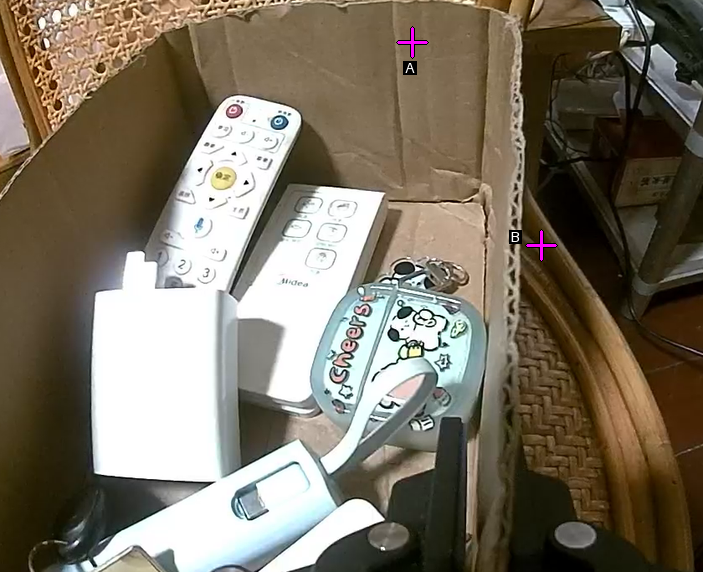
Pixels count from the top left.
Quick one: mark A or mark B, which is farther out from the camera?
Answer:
mark B
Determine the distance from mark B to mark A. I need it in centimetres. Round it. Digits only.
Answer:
11
